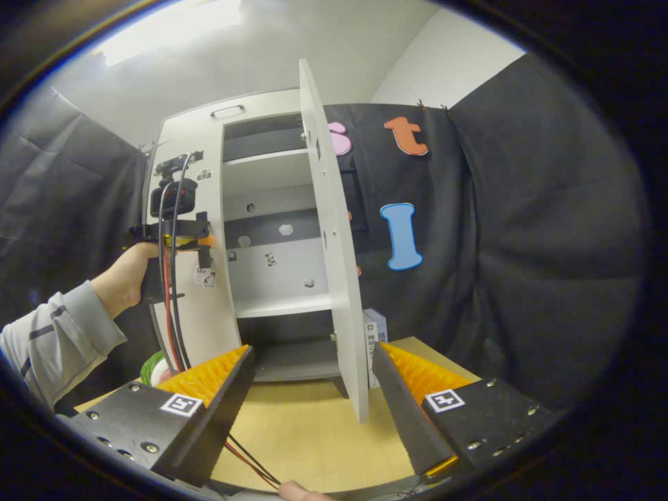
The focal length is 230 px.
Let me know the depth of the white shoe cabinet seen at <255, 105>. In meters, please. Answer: 0.370 meters
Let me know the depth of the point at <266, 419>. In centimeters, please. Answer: 32.6 centimeters
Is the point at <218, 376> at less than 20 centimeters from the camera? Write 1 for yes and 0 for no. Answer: 1
